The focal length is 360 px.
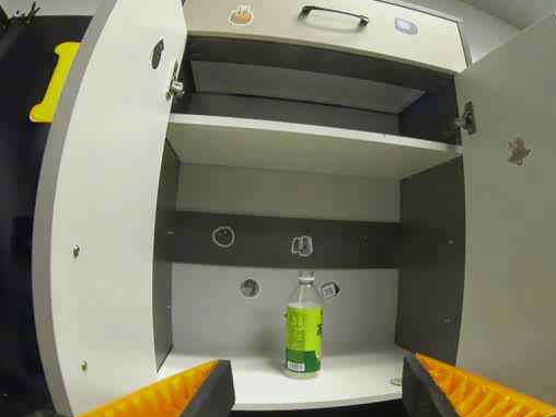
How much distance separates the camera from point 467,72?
1.655ft

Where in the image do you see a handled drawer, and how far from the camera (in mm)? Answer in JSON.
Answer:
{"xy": [326, 23], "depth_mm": 518}

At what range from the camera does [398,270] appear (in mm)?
753

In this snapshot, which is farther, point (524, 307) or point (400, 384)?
point (400, 384)

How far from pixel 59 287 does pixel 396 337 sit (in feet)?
2.395

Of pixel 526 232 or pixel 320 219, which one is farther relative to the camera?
pixel 320 219

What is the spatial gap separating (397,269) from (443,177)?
0.273 meters

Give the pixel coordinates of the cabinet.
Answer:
[315, 127]

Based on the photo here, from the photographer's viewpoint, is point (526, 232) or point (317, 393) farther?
point (317, 393)

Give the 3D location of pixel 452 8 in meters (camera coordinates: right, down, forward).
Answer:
(0.982, -1.326, 1.533)

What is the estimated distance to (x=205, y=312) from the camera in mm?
692

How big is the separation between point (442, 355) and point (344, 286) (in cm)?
27.4

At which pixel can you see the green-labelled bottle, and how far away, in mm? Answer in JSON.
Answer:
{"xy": [303, 326], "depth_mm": 555}

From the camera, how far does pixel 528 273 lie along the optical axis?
0.356 m

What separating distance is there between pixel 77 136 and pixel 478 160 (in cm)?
53.2

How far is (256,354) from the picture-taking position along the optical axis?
0.687 m

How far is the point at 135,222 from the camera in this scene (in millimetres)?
361

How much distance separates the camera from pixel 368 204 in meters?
0.762

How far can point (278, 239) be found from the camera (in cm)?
72.4

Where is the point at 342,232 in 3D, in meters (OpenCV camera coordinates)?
(0.137, 0.060, 0.744)
